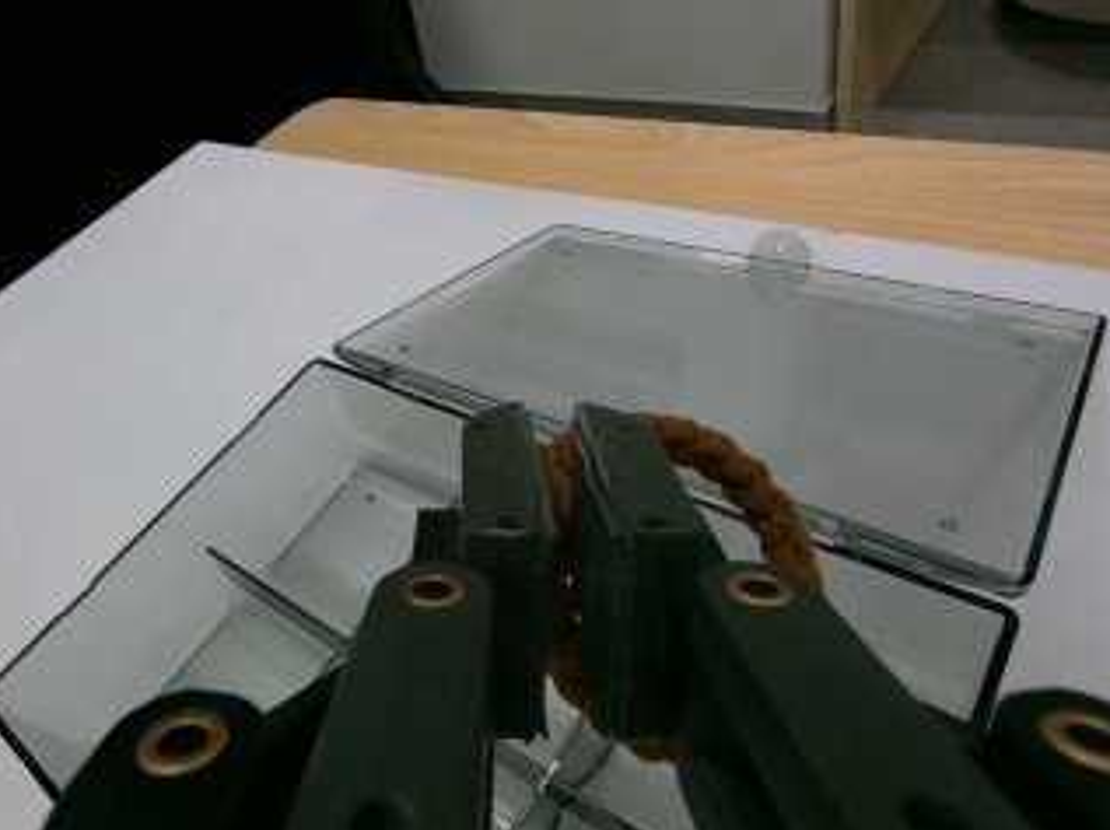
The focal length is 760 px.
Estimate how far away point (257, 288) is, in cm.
35.5
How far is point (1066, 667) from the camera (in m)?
0.16
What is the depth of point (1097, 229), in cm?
26.3
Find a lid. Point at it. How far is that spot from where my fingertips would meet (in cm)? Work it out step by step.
Where the fingertips would meet: pixel (542, 464), depth ≈ 11.2 cm
Lid: pixel (898, 390), depth ≈ 21.3 cm
Forward = object depth − fingertip depth = 21.3 − 11.2 = 10.1 cm
Right of the fingertips ≈ 10.8 cm
Down from the fingertips ≈ -1.5 cm
Straight-line distance = √(forward² + right² + down²) = √(10.1² + 10.8² + (-1.5)²) = 14.9 cm
